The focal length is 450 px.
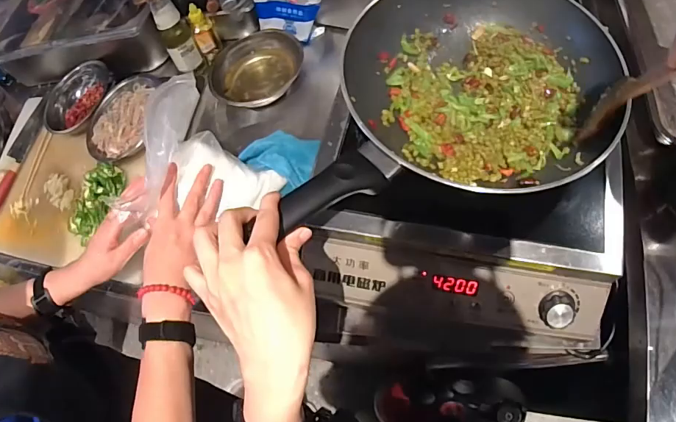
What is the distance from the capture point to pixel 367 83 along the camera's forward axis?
46.7cm

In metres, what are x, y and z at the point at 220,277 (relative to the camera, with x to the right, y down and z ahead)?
(-0.082, 0.046, 0.305)

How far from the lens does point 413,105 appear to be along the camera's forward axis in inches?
19.14

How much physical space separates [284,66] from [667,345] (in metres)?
0.68

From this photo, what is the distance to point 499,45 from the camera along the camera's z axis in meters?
0.50

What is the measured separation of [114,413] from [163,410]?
6.6cm

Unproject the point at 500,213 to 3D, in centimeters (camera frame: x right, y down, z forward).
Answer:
(17.0, 0.2, 45.1)

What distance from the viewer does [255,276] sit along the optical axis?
0.30 metres

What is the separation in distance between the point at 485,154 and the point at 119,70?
0.74 m

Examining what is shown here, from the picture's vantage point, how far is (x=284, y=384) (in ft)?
0.98

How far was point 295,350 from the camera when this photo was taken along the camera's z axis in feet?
0.97

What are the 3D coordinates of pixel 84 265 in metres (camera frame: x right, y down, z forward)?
(-0.340, 0.071, 0.527)

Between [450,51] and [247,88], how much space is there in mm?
360

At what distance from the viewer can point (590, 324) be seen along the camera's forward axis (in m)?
0.43

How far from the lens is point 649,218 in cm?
43.8

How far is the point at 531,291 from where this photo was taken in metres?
0.45
